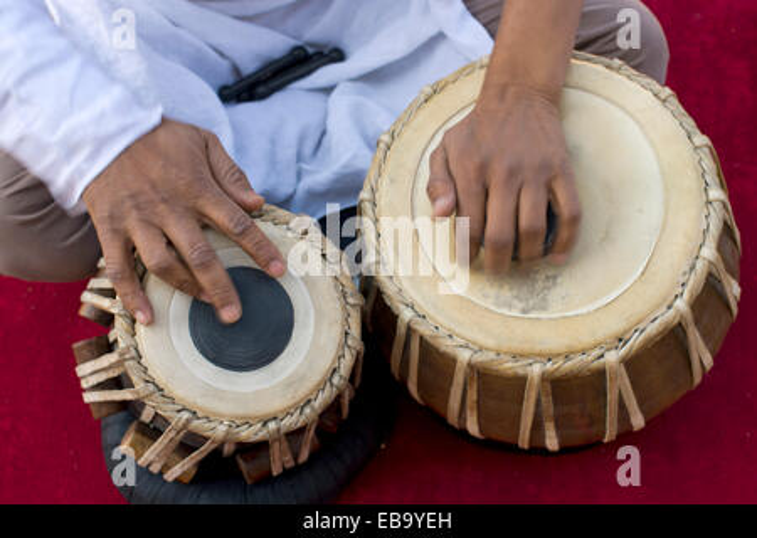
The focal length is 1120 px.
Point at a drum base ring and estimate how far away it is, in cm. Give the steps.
Pixel: (296, 478)
Opposite edges: (121, 495), (391, 427)
Apparent size = √((391 − 121)² + (495 − 427)²) = 278 px
Real size ≈ 22.9 cm
Distance = focal length × real size / apparent size = 1120 × 22.9 / 278 = 92.3 cm
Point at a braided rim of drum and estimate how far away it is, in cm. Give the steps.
Pixel: (582, 358)
Opposite edges: (397, 332), (737, 241)
Apparent size = √((737 − 397)² + (332 − 241)²) = 352 px
Real size ≈ 23.8 cm
Distance = focal length × real size / apparent size = 1120 × 23.8 / 352 = 75.7 cm
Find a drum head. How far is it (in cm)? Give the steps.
Pixel: (611, 226)
Opposite edges: (386, 269), (698, 182)
Apparent size = √((698 − 386)² + (269 − 182)²) = 324 px
Real size ≈ 22.5 cm
Distance = focal length × real size / apparent size = 1120 × 22.5 / 324 = 77.8 cm
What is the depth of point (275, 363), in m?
0.761
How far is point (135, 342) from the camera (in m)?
0.759
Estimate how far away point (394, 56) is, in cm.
91.2
